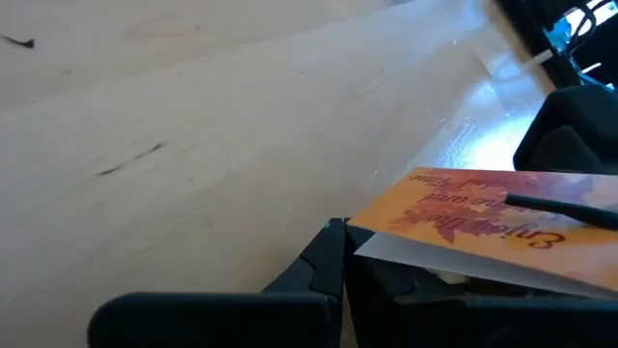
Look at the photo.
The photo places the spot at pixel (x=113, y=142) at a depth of 0.097 m.
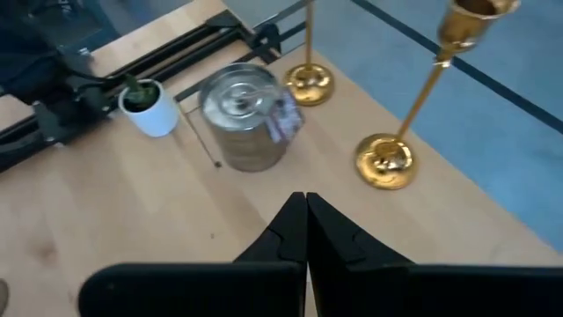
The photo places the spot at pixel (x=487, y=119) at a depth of 1.451 m.
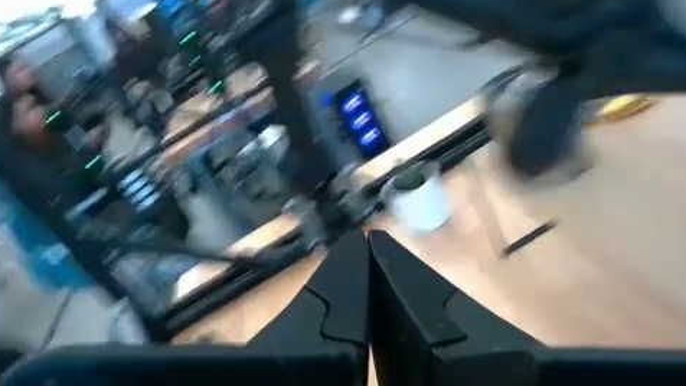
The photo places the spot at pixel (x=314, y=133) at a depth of 0.692 m.
